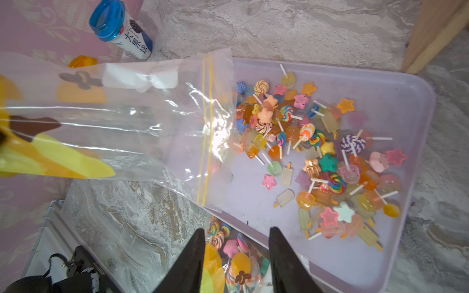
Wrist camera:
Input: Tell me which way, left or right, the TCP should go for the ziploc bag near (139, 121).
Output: Left.
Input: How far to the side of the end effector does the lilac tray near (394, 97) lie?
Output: Right: 21.3 cm.
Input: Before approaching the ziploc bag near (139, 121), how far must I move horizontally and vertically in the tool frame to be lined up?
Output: Left: 7.1 cm and up: 4.8 cm.
